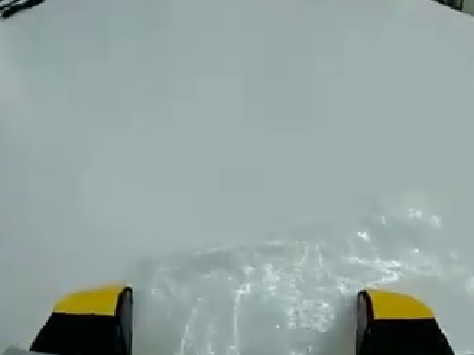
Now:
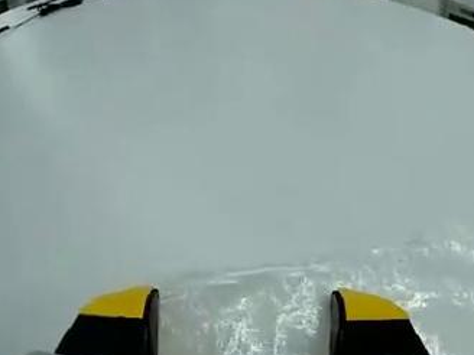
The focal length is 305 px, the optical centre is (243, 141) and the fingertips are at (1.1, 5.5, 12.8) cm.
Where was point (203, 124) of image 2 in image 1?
[165, 113]
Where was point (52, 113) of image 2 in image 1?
[21, 114]
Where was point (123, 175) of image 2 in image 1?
[93, 169]
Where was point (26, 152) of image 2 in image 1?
out of view
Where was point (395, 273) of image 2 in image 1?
[350, 244]
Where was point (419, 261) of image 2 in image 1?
[379, 231]
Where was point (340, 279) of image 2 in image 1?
[295, 253]
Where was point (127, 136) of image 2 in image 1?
[94, 130]
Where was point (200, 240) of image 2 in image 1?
[169, 226]
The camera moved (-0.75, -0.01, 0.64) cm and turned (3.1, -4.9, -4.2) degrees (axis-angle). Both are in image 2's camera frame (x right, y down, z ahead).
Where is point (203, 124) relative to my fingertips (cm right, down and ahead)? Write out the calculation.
Same point in image 1: (165, 113)
Lens distortion: small
Corrected for the turn = (165, 113) rotated by (-3.1, 4.9, 4.2) degrees = (194, 125)
Shift in x = 194 - 203 = -9 px, too small to triangulate
Estimated depth ≈ 23.6 cm
Right of the camera = (x - centre x) × depth / focal length = (203 - 243) × 23.6 / 305 = -3.1 cm
Down from the camera = (y - centre y) × depth / focal length = (124 - 141) × 23.6 / 305 = -1.3 cm
Offset = (right, down, depth) - fingertips = (-3.1, -1.3, 23.6) - (1.1, 5.5, 12.8) = (-4.2, -6.8, 10.8) cm
If I closed now, would that point be between the fingertips? no
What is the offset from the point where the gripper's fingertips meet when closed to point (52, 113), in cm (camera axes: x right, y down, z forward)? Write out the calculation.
Same point in image 1: (21, 114)
Lens distortion: too large to triangulate
Estimated depth ≈ 25.2 cm
Right of the camera ≈ -18.4 cm
Down from the camera ≈ -2.7 cm
Offset = (right, down, depth) - fingertips = (-18.4, -2.7, 25.2) - (1.1, 5.5, 12.8) = (-19.5, -8.2, 12.4) cm
If I closed now, would that point be between the fingertips? no
